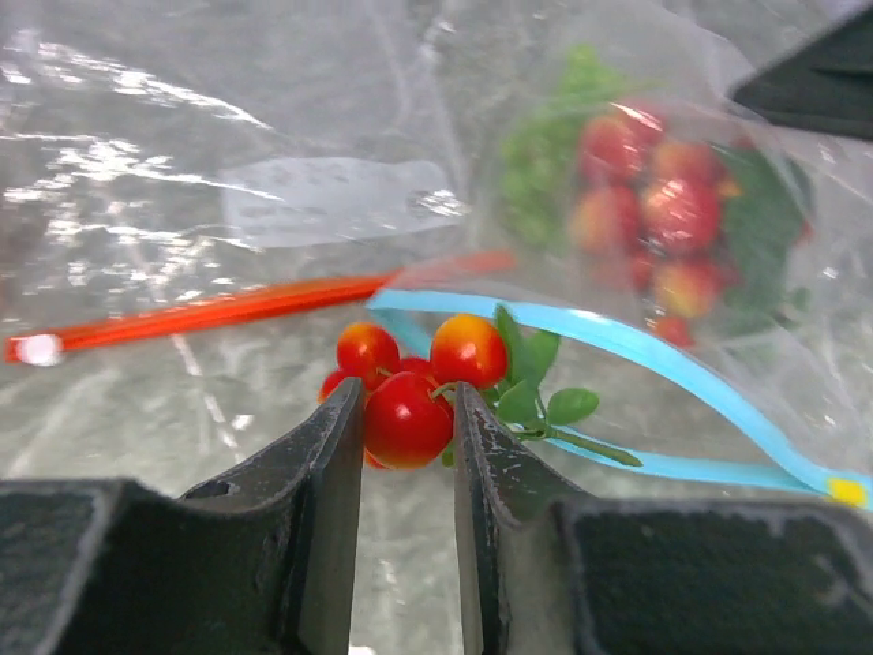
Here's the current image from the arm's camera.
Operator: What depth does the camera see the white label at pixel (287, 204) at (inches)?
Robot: About 12.5 in from the camera.
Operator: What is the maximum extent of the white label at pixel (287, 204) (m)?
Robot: Roughly 0.135 m at its longest.
